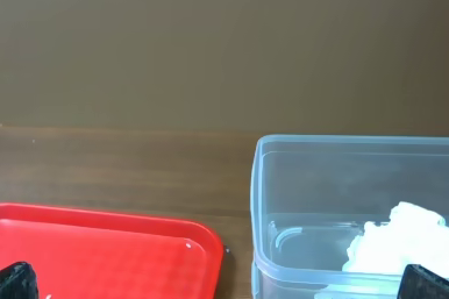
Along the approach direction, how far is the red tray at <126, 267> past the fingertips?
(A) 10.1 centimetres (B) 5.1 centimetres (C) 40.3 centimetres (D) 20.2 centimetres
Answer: (D) 20.2 centimetres
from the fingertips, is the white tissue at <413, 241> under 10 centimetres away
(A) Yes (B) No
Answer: (B) No
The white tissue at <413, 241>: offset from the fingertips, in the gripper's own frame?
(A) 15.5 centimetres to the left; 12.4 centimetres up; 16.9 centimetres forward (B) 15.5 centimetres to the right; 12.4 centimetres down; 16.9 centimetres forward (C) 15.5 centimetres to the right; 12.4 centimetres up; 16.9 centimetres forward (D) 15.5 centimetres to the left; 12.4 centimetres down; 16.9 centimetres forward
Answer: (B) 15.5 centimetres to the right; 12.4 centimetres down; 16.9 centimetres forward
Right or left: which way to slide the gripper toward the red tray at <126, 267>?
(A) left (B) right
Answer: (A) left
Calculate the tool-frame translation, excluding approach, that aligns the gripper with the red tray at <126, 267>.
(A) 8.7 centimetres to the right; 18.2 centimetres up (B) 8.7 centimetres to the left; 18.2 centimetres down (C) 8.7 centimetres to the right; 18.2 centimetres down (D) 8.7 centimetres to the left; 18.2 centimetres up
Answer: (B) 8.7 centimetres to the left; 18.2 centimetres down
